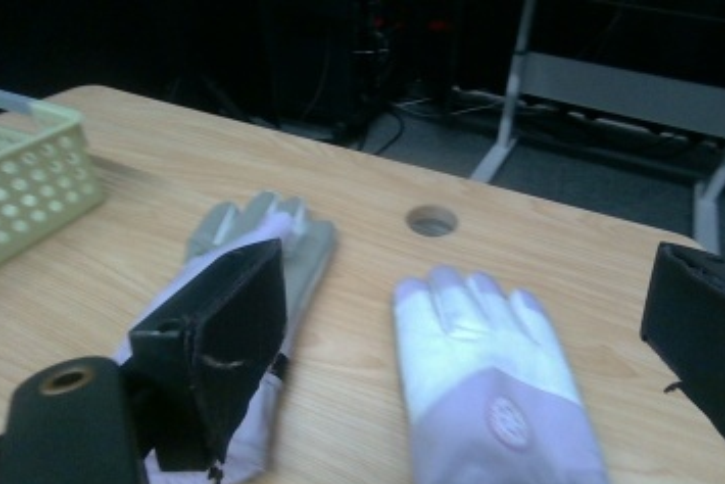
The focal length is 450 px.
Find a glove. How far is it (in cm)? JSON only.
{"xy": [503, 436], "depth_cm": 22.4}
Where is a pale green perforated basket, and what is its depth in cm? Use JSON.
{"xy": [43, 182], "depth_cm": 35.9}
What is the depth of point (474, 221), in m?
0.428
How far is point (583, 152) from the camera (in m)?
1.807
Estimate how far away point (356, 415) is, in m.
0.272
